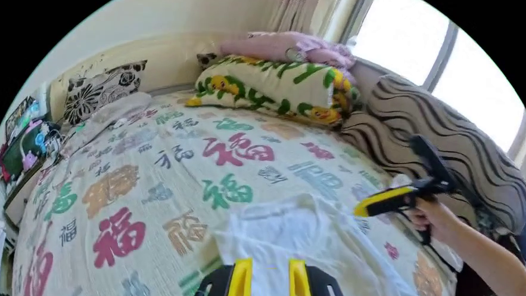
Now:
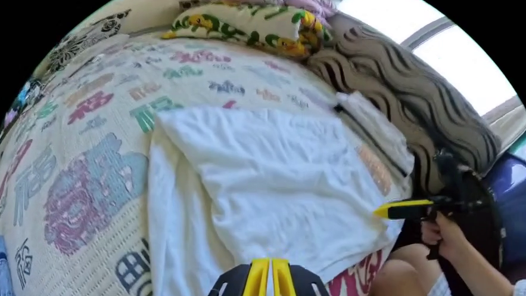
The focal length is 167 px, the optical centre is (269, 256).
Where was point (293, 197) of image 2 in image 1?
out of view
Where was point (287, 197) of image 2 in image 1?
out of view
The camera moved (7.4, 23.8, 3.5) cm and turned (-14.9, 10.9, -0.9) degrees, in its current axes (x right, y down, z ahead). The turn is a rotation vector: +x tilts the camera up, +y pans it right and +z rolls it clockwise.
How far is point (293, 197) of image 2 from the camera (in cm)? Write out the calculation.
Same point in image 1: out of view, so can't triangulate
Estimated depth ≈ 22.9 cm
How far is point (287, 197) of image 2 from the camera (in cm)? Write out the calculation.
Same point in image 1: out of view, so can't triangulate
Estimated depth ≈ 22.5 cm
